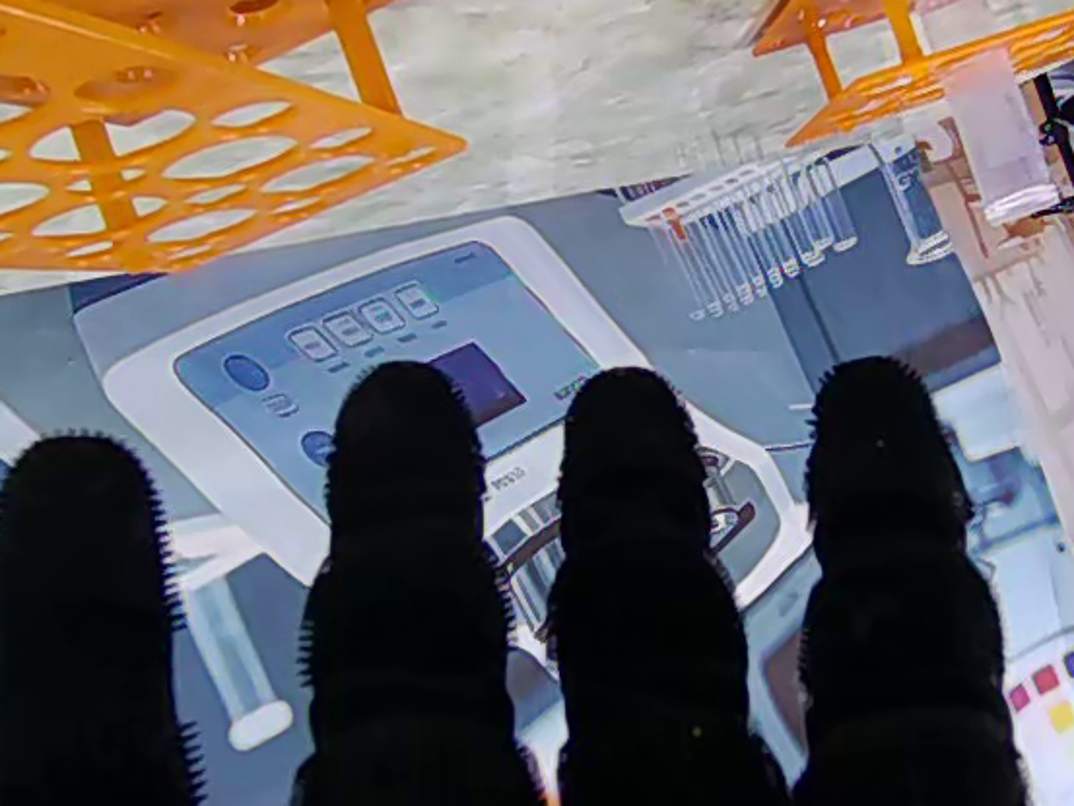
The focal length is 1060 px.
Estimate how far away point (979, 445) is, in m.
1.36
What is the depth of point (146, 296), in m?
0.66
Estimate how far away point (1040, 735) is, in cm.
126.9
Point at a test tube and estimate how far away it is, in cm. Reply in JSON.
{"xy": [902, 164], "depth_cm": 135.2}
